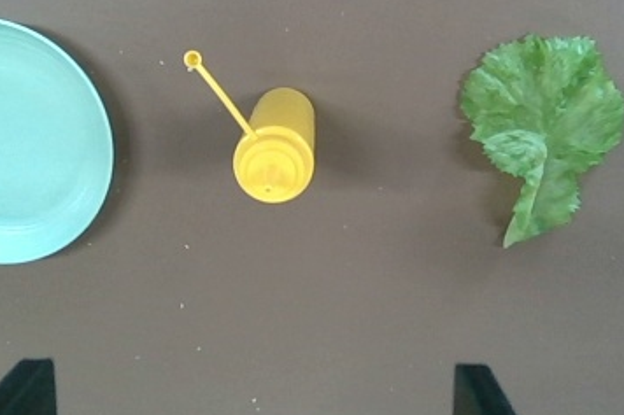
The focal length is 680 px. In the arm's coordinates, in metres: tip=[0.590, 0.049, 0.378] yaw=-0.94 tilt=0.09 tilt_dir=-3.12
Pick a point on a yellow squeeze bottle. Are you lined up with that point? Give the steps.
Yellow squeeze bottle: pixel (272, 163)
Where the gripper would land: (304, 158)
Gap right in the picture: about -0.018 m
Gap up in the picture: about -0.002 m
Picture right, in the arm's axes = (cos(yaw), sin(yaw)) = (cos(-0.94), sin(-0.94)) = (0.590, -0.808)
Picture up, in the arm's axes = (-sin(yaw), cos(yaw)) = (0.808, 0.590)
Move = gap right * picture right + gap up * picture up = -0.018 * (0.590, -0.808) + (-0.002) * (0.808, 0.590) = (-0.012, 0.013) m
New position = tip + move = (0.590, 0.049) + (-0.012, 0.013) = (0.578, 0.062) m
Length of the move = sqrt((-0.012)^2 + 0.013^2) = 0.018 m
Lined up (within 0.02 m)? 0.018 < 0.02, so yes
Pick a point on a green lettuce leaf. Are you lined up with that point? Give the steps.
Green lettuce leaf: pixel (540, 102)
Where the gripper would land: (304, 158)
Gap right in the picture: about 0.175 m
Gap up in the picture: about 0.012 m
Picture right, in the arm's axes = (cos(yaw), sin(yaw)) = (cos(-0.94), sin(-0.94)) = (0.590, -0.808)
Picture up, in the arm's axes = (-sin(yaw), cos(yaw)) = (0.808, 0.590)
Move = gap right * picture right + gap up * picture up = 0.175 * (0.590, -0.808) + 0.012 * (0.808, 0.590) = (0.113, -0.134) m
New position = tip + move = (0.590, 0.049) + (0.113, -0.134) = (0.703, -0.085) m
Length of the move = sqrt(0.113^2 + (-0.134)^2) = 0.175 m
Lined up (within 0.02 m)? 0.175 >= 0.02, so no
